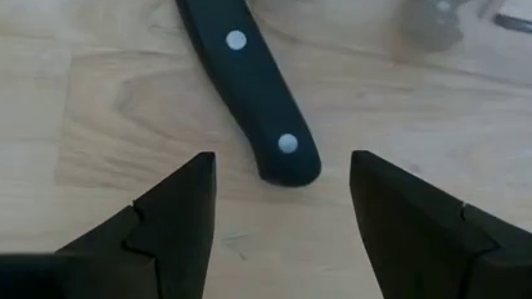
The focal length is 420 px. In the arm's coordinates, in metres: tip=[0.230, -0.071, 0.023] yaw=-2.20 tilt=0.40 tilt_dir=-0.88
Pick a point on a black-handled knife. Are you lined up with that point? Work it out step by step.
Black-handled knife: at (233, 44)
Where the gripper would land: (264, 154)
Gap right in the picture ≈ -0.010 m
Gap up in the picture ≈ 0.036 m
Picture right, in the arm's axes = (cos(yaw), sin(yaw)) = (cos(-2.20), sin(-2.20)) = (-0.589, -0.808)
Picture up, in the arm's axes = (-sin(yaw), cos(yaw)) = (0.808, -0.589)
Move = gap right × picture right + gap up × picture up = -0.010 × (-0.589, -0.808) + 0.036 × (0.808, -0.589) = (0.035, -0.013) m
Target = tip + move = (0.230, -0.071) + (0.035, -0.013) = (0.265, -0.084) m
Length of the move = √(0.035² + (-0.013)²) = 0.037 m
Lined up (within 0.02 m)? 0.037 ≥ 0.02, so no
